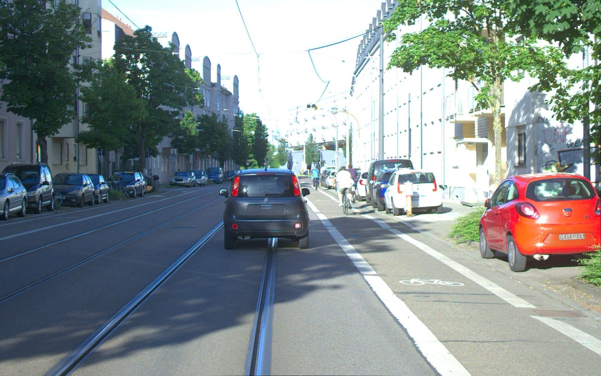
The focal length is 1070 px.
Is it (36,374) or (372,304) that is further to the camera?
(372,304)

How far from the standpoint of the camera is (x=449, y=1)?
22.6m

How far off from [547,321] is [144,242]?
37.7ft

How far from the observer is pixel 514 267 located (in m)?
17.0

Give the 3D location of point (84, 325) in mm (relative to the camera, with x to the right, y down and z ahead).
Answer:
(-2047, 1339, 10244)

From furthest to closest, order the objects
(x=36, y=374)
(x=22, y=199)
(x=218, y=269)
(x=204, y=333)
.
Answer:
(x=22, y=199) → (x=218, y=269) → (x=204, y=333) → (x=36, y=374)

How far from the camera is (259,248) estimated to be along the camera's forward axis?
19723 mm

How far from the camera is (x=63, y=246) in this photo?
20.2m

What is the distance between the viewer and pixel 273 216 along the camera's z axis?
1934 centimetres

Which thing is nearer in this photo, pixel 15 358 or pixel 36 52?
pixel 15 358

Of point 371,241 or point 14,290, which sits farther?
point 371,241

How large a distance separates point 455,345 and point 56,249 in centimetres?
1206

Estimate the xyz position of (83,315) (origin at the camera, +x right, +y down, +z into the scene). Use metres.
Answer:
(-2.16, 1.32, 10.80)

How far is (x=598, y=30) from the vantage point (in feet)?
45.2

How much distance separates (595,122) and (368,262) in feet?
33.3

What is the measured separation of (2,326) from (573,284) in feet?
25.8

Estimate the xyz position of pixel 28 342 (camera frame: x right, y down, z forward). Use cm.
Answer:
(-233, 135, 928)

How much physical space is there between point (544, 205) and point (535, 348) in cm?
724

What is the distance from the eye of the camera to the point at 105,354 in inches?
341

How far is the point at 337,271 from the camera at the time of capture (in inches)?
614

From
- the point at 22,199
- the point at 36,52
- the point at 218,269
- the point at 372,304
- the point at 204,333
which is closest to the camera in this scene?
the point at 204,333

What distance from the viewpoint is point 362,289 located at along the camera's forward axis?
43.9 feet

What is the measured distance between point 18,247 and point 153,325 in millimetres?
10619
